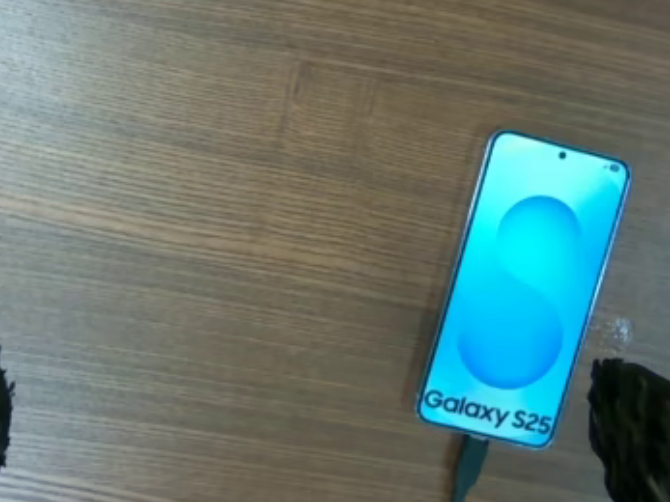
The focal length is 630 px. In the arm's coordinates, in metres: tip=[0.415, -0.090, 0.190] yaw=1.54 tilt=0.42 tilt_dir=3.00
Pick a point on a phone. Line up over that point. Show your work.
Phone: pixel (553, 188)
Where the gripper would land: (287, 221)
Gap right in the picture ≈ 0.126 m
Gap up in the picture ≈ 0.017 m
Picture right, in the arm's axes = (cos(yaw), sin(yaw)) = (cos(1.54), sin(1.54)) = (0.031, 1.000)
Picture up, in the arm's axes = (-sin(yaw), cos(yaw)) = (-1.000, 0.031)
Move = gap right × picture right + gap up × picture up = 0.126 × (0.031, 1.000) + 0.017 × (-1.000, 0.031) = (-0.013, 0.127) m
New position = tip + move = (0.415, -0.090) + (-0.013, 0.127) = (0.402, 0.037) m
Distance to move = √((-0.013)² + 0.127²) = 0.128 m
Already lined up (within 0.02 m)? 0.128 ≥ 0.02, so no
